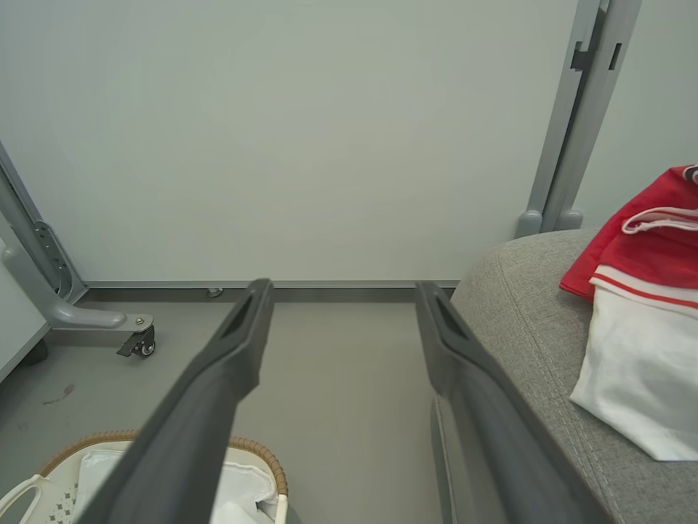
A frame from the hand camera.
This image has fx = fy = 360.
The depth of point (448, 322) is 95mm.
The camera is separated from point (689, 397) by 188mm.
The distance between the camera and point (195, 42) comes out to 516mm.
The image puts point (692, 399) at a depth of 187mm.
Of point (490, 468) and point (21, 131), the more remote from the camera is point (21, 131).
